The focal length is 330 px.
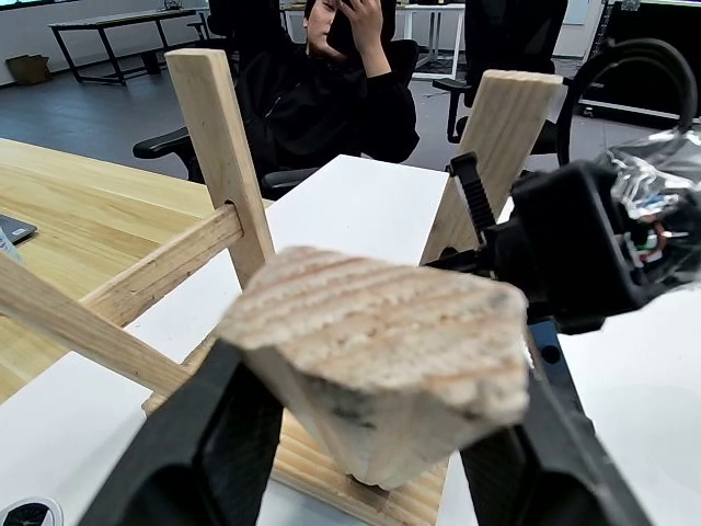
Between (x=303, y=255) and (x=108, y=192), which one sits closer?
(x=303, y=255)

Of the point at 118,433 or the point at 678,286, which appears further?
the point at 118,433

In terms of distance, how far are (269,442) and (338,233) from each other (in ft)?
1.271

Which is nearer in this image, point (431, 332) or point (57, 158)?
point (431, 332)

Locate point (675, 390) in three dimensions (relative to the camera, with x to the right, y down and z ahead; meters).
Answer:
(0.270, 0.088, 0.281)

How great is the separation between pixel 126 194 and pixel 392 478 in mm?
663

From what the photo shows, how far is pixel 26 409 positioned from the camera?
0.277m

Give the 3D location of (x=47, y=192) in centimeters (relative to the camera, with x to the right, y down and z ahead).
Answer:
(-54.7, -16.8, 57.6)

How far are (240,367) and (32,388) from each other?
358mm

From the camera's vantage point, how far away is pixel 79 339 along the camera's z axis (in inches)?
5.46

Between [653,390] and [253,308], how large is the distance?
35.7cm

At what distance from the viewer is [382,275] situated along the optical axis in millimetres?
68

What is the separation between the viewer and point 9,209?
0.537 metres

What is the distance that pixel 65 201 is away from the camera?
0.556m

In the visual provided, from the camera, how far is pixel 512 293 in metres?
0.063

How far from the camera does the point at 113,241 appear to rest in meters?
0.479

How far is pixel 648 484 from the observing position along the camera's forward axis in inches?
9.10

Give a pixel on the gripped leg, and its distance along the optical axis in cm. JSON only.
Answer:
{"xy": [372, 351], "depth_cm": 5.7}
